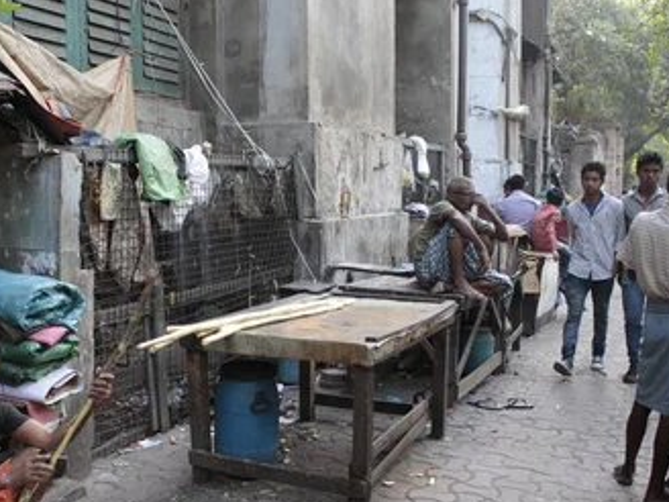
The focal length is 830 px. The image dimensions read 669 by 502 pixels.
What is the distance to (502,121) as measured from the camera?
66.1 feet

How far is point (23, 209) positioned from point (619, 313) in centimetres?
1092

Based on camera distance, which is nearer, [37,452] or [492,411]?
[37,452]

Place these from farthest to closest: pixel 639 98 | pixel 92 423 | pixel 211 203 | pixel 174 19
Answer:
pixel 639 98
pixel 174 19
pixel 211 203
pixel 92 423

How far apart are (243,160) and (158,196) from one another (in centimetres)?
196

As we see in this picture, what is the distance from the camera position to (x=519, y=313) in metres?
10.4

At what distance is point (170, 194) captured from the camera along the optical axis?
20.4ft

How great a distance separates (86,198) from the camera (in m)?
5.77

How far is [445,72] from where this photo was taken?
16438 mm

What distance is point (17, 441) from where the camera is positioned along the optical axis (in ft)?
14.2

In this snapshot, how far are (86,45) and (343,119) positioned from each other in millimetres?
3556

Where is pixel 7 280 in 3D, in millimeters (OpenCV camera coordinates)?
(-2044, 182, 5032)

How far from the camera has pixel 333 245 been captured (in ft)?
30.6

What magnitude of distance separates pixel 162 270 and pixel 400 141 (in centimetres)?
606

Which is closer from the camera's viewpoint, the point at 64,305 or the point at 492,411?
the point at 64,305

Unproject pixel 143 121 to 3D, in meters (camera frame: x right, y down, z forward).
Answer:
(-1.87, -1.27, 8.10)

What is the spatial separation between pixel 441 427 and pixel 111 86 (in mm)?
3775

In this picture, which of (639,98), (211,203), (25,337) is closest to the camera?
(25,337)

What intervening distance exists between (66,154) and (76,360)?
4.47 ft

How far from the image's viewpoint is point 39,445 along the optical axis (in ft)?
13.9

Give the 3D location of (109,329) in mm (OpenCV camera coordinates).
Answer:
(-1716, 596, 6173)

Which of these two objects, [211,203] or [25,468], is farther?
[211,203]

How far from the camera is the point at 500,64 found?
65.6 ft
